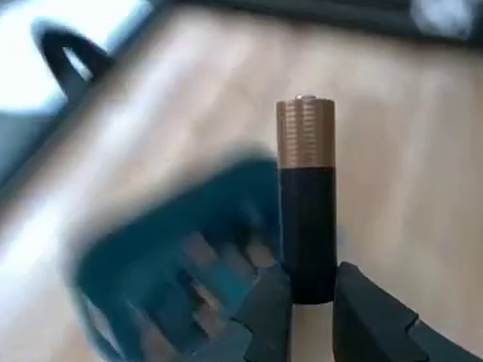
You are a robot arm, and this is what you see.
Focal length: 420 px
<question>How much space is there between your fingertips and the copper-topped black battery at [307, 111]? Give it in inches.</question>
<answer>1.7</answer>
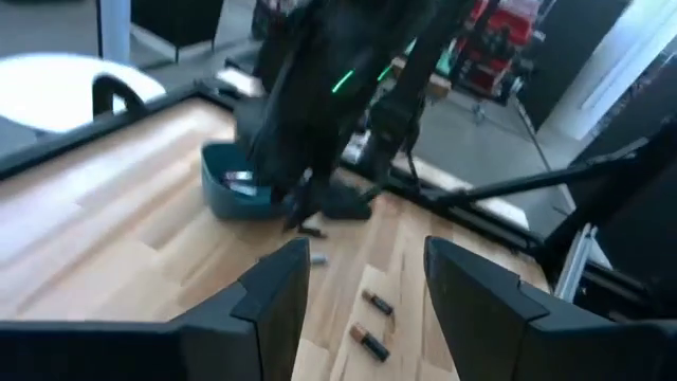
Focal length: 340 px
<question>How much space is there between your fingertips and the teal bin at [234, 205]? Give it in inches.</question>
<answer>13.9</answer>
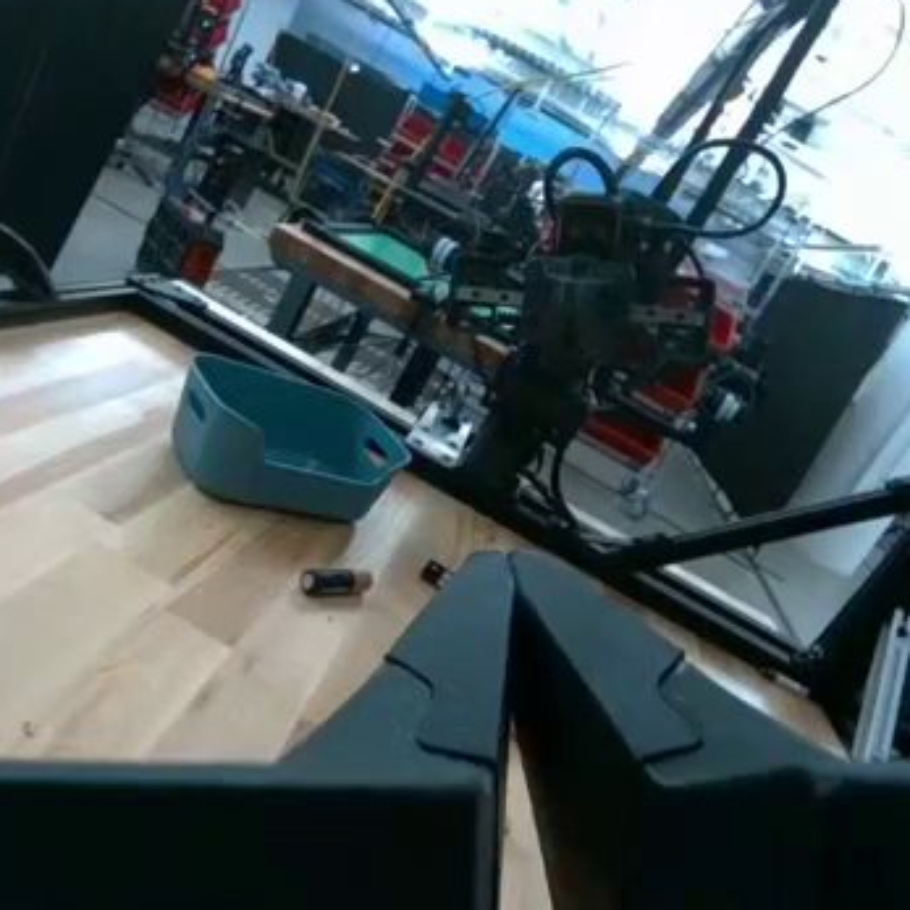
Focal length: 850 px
<question>How much space is there between your fingertips and the teal bin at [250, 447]? Give it in inches.</question>
<answer>17.1</answer>
